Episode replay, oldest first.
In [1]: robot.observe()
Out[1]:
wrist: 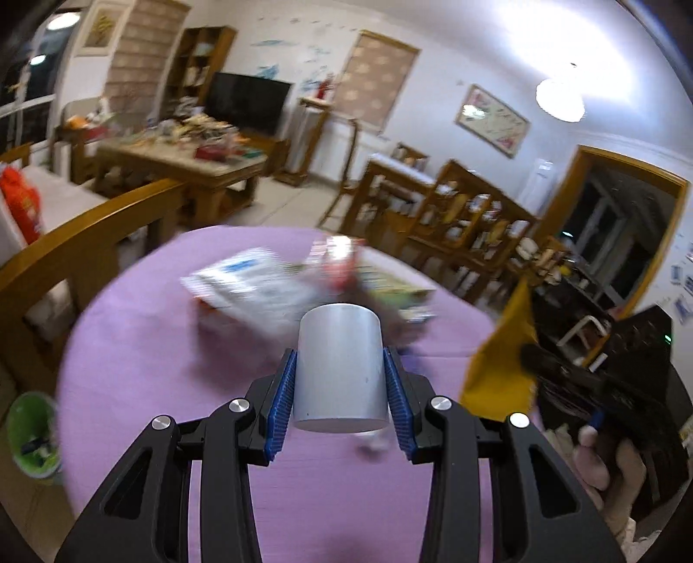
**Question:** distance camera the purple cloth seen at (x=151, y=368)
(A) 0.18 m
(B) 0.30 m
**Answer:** (A)

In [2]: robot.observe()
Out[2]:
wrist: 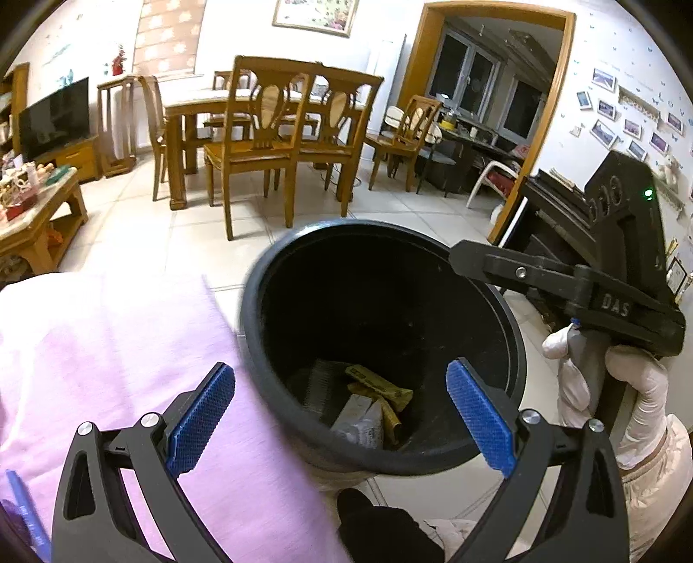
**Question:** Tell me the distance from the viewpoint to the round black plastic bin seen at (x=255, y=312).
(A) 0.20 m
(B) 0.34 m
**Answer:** (A)

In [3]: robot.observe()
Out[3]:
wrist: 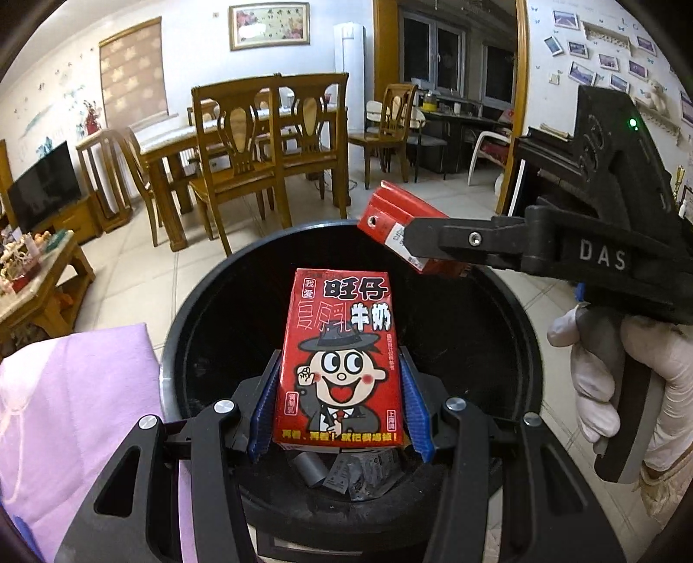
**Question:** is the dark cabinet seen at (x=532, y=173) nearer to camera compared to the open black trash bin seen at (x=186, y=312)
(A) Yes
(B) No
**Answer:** (B)

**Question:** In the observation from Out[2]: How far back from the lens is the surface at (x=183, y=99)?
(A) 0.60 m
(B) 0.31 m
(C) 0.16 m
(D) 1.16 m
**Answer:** (D)

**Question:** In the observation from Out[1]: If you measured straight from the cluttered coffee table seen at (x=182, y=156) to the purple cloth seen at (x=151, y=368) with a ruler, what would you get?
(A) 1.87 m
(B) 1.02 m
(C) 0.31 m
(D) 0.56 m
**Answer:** (A)

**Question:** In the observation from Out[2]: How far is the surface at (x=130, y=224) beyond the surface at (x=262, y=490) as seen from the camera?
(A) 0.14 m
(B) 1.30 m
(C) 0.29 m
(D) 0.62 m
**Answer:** (B)

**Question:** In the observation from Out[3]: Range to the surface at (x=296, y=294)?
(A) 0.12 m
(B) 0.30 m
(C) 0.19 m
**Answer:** (A)

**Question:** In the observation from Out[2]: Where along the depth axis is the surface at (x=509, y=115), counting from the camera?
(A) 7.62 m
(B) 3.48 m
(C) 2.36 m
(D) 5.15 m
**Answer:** (B)

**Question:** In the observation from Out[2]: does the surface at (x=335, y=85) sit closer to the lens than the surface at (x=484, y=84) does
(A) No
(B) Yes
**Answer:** (B)

